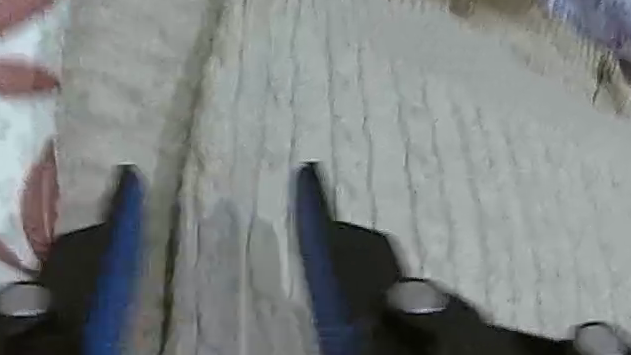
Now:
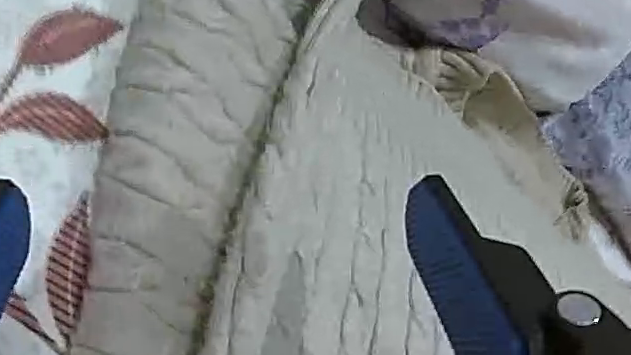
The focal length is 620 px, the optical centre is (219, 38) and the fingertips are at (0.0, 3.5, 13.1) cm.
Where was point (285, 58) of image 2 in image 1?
out of view
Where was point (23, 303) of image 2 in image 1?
[3, 243]
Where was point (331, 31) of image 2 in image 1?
out of view
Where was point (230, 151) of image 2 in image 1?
[175, 73]
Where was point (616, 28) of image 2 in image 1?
out of view
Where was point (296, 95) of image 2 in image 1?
[234, 11]
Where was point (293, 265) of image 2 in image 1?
[262, 164]
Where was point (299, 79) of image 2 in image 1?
out of view
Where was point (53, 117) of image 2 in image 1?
[8, 78]
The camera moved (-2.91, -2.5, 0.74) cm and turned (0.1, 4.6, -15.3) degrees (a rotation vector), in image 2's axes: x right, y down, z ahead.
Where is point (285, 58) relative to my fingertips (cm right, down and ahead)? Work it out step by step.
In image 1: out of view, so can't triangulate
Estimated depth ≈ 18.1 cm
Right of the camera = (x - centre x) × depth / focal length = (285 - 219) × 18.1 / 620 = 1.9 cm
Down from the camera = (y - centre y) × depth / focal length = (58 - 38) × 18.1 / 620 = 0.6 cm
Offset = (right, down, depth) - fingertips = (1.9, 0.6, 18.1) - (0.0, 3.5, 13.1) = (1.9, -2.9, 5.0) cm
Would closing now pinch that exact spot? no
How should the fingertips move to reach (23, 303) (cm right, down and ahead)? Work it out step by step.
In image 1: (3, 243)
Lens distortion: large, but it mostly cancels out here
With the camera's turn undone = (3, 243) rotated by (-0.1, -4.6, 15.3) degrees = (-103, 178)
Disparity in x = -103 - 23 = -126 px
Pixels from centre = -103 - 219 = -322 px
Depth = (focal length × move right - pixels from centre × move ahead) / disparity = (620 × (-2.91) - (-322) × 0.74) / (-126) = (-1804.2 - (-238.28)) / (-126) = -1565.92 / (-126) = 12.4 cm
Right of the camera ≈ -4.4 cm
Down from the camera ≈ 5.9 cm
Offset = (right, down, depth) - fingertips = (-4.4, 5.9, 12.4) - (0.0, 3.5, 13.1) = (-4.4, 2.4, -0.7) cm
Would closing now pinch that exact spot? no
